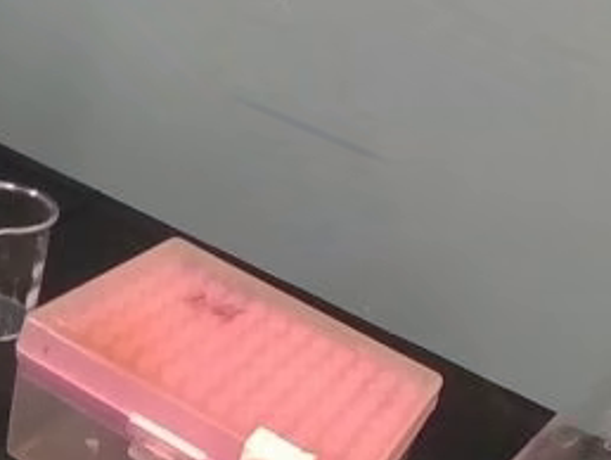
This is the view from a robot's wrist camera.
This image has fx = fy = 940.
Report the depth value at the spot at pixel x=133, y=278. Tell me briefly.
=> 32.5 centimeters.
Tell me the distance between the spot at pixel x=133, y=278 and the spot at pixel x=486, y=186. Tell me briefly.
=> Looks like 40.0 centimeters.
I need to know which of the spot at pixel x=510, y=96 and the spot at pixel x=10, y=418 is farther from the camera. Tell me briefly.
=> It's the spot at pixel x=510, y=96.
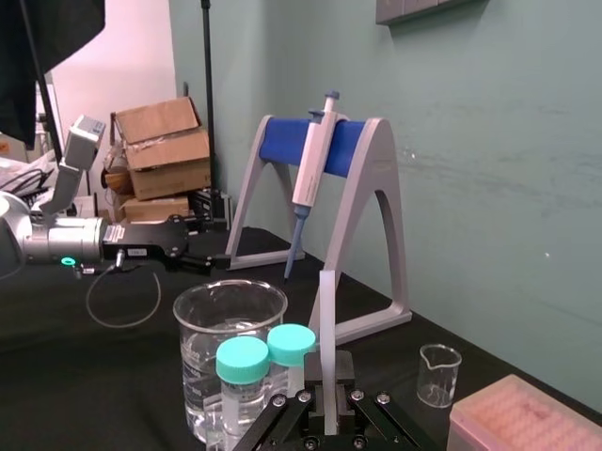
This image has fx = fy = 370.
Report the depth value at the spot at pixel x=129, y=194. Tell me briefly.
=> 211.3 centimeters.
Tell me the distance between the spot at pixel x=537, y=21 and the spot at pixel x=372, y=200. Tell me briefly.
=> Looks like 50.2 centimeters.
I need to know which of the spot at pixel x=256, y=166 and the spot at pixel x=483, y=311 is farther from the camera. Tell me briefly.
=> It's the spot at pixel x=483, y=311.
